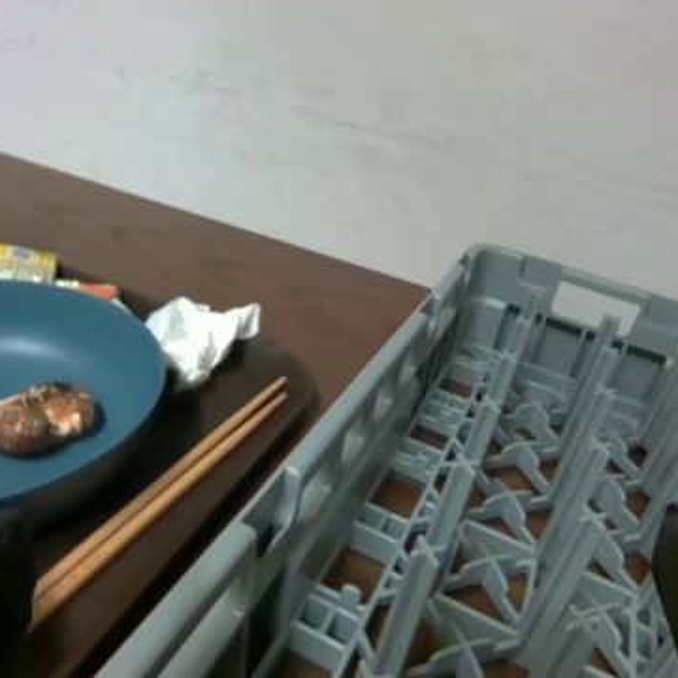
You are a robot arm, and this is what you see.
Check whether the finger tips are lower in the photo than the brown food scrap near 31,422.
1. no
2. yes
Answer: 2
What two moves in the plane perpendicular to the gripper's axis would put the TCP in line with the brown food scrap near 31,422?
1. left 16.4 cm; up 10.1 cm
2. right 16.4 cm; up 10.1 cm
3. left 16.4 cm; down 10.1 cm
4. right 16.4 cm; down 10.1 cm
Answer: 3
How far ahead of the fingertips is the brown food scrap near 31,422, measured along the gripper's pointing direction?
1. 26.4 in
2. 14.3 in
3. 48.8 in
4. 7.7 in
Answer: 4
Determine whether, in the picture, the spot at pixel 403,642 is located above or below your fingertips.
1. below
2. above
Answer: 1
